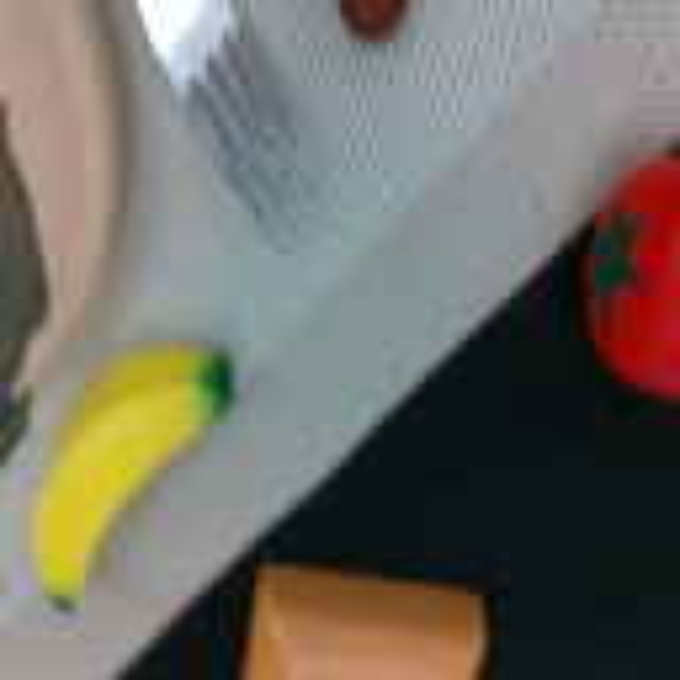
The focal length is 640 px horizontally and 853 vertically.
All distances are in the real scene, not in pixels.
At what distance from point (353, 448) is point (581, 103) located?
4.56 inches

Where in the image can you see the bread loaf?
(369,629)

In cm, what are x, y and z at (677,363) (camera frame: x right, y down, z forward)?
(9.9, 0.4, 19.1)

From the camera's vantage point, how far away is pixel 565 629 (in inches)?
10.15

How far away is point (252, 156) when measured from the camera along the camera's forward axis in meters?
0.201

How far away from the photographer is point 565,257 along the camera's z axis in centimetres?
20.8

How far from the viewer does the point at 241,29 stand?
0.616ft

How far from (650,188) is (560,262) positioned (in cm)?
3.0

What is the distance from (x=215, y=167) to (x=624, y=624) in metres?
0.201

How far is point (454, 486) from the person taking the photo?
0.239m

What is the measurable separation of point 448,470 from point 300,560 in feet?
0.224

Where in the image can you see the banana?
(114,464)

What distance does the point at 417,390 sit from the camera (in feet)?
0.748

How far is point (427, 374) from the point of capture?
225mm

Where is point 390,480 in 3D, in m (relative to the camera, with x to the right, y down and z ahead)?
(0.019, 0.038, 0.242)

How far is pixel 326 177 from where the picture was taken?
0.672 ft
